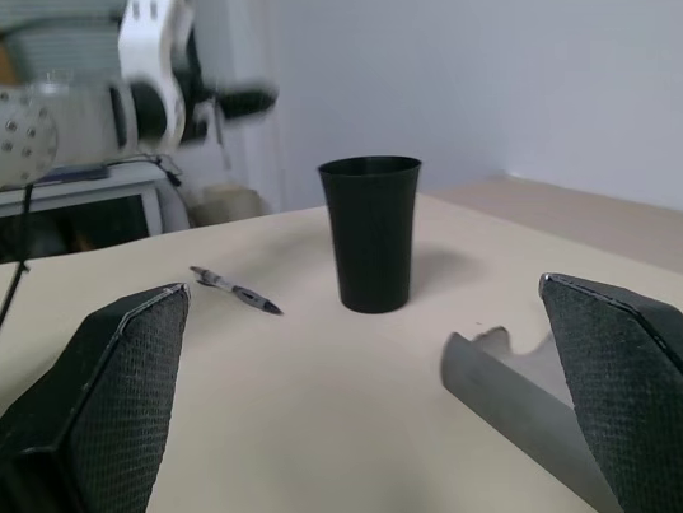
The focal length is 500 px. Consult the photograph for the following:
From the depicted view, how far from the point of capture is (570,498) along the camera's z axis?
0.227 m

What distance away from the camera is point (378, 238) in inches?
15.07

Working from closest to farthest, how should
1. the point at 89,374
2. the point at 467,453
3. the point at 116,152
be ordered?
the point at 89,374
the point at 467,453
the point at 116,152

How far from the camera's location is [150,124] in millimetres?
356

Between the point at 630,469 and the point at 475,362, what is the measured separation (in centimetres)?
21.0

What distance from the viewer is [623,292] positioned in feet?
0.273

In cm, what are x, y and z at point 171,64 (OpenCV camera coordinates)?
(-12.1, -13.7, 35.3)

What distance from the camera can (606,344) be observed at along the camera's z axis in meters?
0.081

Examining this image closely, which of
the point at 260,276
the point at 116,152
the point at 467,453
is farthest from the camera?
the point at 260,276

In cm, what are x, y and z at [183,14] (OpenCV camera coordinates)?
(-11.2, -17.3, 35.4)

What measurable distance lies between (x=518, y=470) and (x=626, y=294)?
0.633 feet

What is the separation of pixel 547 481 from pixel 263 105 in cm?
37.4

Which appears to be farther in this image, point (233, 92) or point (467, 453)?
point (233, 92)

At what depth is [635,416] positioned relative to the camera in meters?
0.073

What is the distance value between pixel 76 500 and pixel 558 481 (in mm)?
237

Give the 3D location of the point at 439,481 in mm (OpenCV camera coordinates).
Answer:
(47, 108, 240)

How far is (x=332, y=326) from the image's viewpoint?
0.392 m

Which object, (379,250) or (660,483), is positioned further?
(379,250)

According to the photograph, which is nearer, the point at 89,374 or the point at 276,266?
the point at 89,374

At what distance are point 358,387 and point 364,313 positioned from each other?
100mm

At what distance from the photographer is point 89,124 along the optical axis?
1.068ft

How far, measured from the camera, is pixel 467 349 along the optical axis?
286 mm

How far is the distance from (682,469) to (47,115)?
346 millimetres
